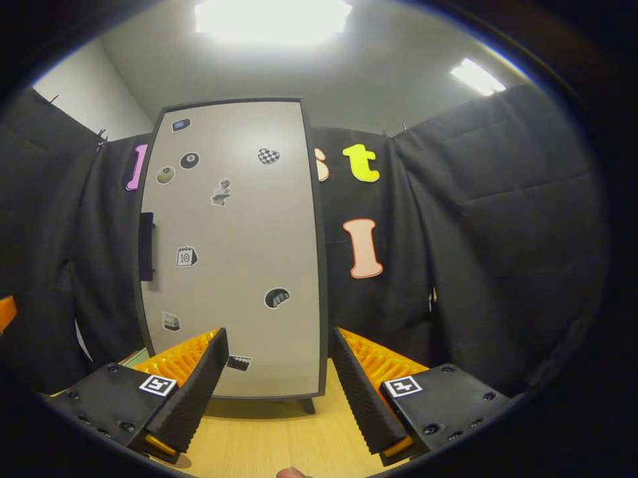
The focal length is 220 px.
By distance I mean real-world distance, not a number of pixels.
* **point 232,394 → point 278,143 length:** 62.8 centimeters
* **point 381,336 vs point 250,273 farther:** Point 381,336
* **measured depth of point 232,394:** 31.4 centimeters
